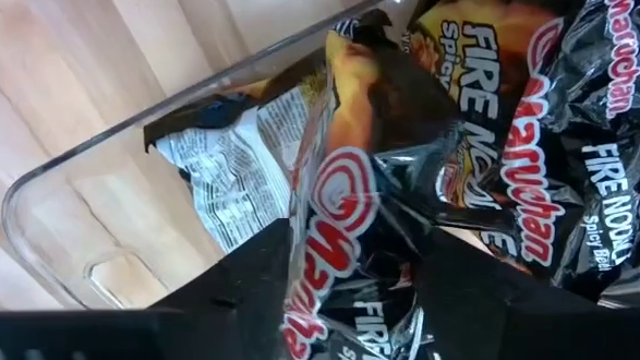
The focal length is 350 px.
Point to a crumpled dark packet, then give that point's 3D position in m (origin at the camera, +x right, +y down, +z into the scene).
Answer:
[348,244], at (0.007, 0.016, 0.090)

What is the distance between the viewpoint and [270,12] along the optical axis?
0.19m

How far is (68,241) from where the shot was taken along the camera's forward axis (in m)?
0.27

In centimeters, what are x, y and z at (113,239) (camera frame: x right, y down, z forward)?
(-15.2, 4.4, 26.6)

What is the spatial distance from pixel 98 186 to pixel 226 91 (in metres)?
0.12

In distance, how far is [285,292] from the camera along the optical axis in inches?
3.77

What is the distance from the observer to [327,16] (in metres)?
0.19

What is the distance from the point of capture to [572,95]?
107mm

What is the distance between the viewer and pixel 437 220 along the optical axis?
9.3cm

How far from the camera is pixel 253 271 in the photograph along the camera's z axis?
0.244ft

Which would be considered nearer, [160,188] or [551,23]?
[551,23]

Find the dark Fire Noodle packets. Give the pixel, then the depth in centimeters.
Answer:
(522, 169), 12.3 centimeters

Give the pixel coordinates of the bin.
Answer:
(43, 244)

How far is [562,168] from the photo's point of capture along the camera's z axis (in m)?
0.12

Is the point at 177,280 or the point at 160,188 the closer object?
the point at 160,188

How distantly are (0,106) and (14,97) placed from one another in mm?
12

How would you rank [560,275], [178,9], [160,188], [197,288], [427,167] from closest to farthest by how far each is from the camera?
1. [197,288]
2. [427,167]
3. [560,275]
4. [178,9]
5. [160,188]

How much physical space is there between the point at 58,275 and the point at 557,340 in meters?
0.34

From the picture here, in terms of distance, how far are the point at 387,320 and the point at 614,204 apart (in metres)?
0.09

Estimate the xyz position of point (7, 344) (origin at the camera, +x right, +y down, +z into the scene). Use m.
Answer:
(-0.032, 0.017, 0.037)
